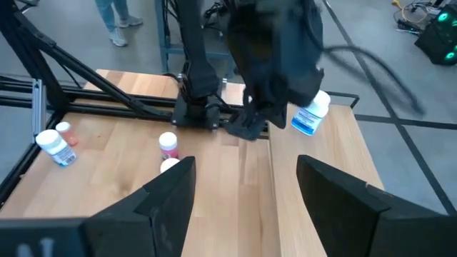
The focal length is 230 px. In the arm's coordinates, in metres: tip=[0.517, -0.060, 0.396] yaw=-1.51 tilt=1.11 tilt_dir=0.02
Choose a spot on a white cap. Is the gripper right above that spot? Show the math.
White cap: at (167, 139)
Spot straight below the gripper: below the image
Offset right in the image ≈ -0.115 m
Offset up in the image ≈ 0.258 m
Image right, in the arm's axes = (cos(yaw), sin(yaw)) = (cos(-1.51), sin(-1.51)) = (0.061, -0.998)
Image up, in the arm's axes = (-sin(yaw), cos(yaw)) = (0.998, 0.061)
Move = offset right * image right + offset up * image up = -0.115 * (0.061, -0.998) + 0.258 * (0.998, 0.061) = (0.250, 0.131) m
Target = tip + move = (0.517, -0.060) + (0.250, 0.131) = (0.767, 0.071) m
Distance to move = sqrt(0.250^2 + 0.131^2) = 0.282 m
Lined up (within 0.02 m)? 0.282 >= 0.02, so no
